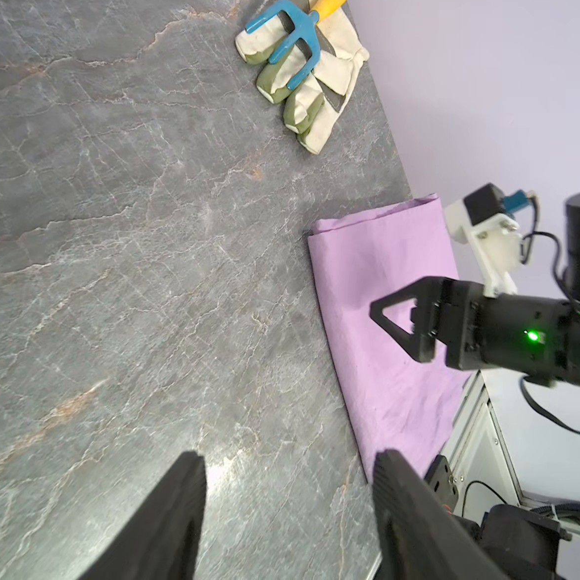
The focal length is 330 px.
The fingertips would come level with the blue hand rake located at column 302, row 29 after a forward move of 408 mm.
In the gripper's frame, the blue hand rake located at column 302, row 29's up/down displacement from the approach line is 156 mm up.
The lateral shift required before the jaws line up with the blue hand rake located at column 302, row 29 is 22 mm right.
